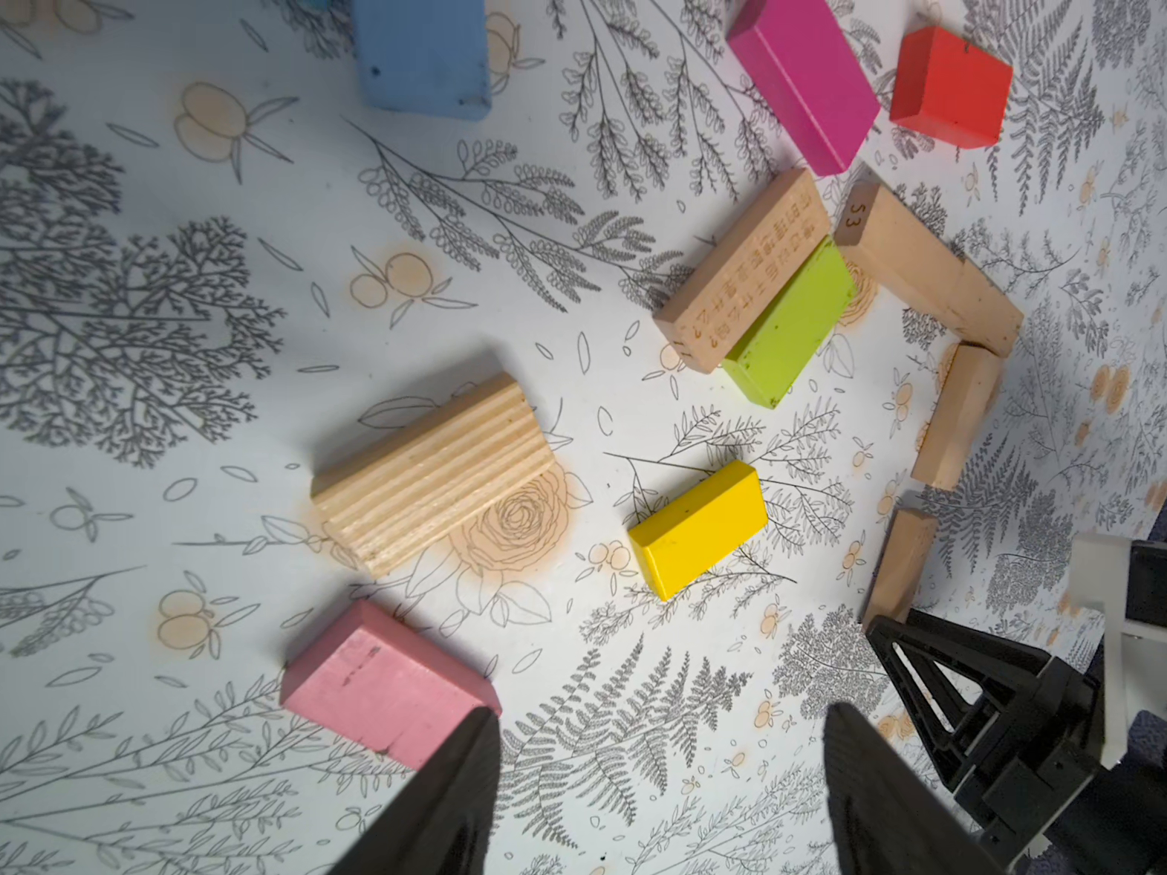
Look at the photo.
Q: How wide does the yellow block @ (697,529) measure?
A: 0.031 m
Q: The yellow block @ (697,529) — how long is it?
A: 0.060 m
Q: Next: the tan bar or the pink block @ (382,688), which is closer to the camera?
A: the pink block
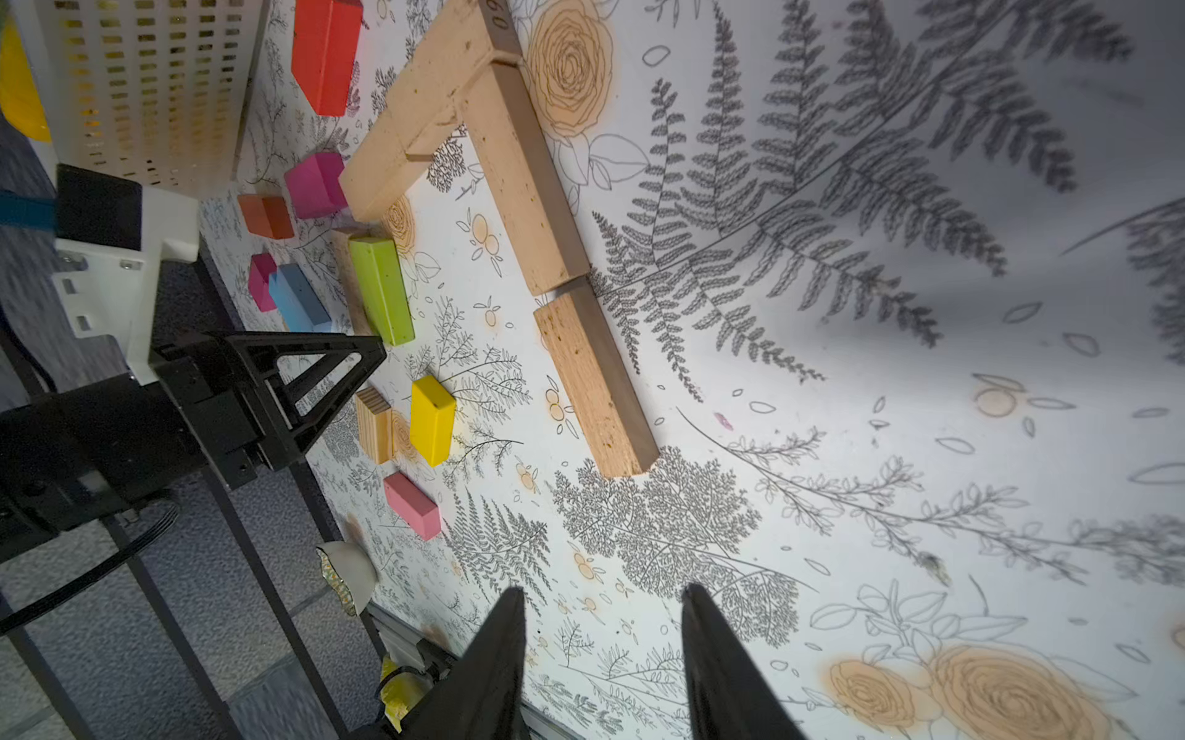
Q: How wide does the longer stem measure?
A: 0.028 m
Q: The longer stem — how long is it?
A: 0.076 m
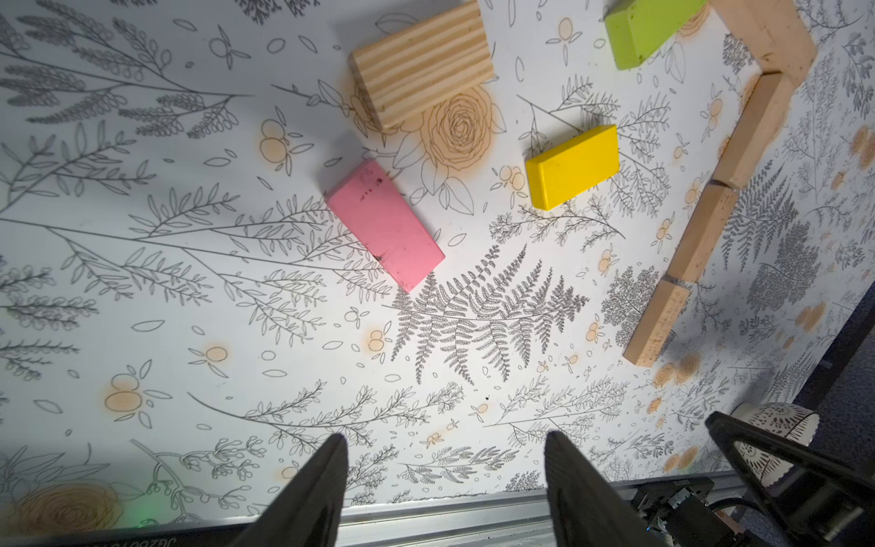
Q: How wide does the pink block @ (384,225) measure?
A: 0.028 m
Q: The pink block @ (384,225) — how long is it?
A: 0.061 m
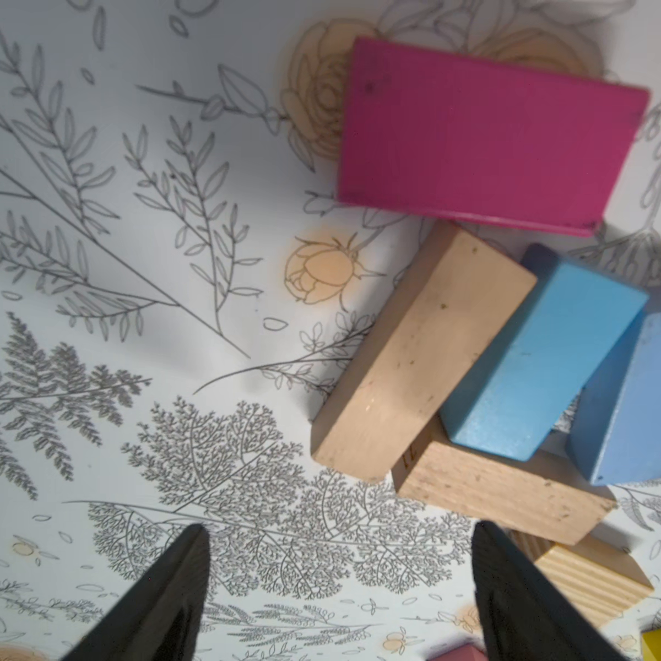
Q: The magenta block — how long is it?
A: 0.060 m
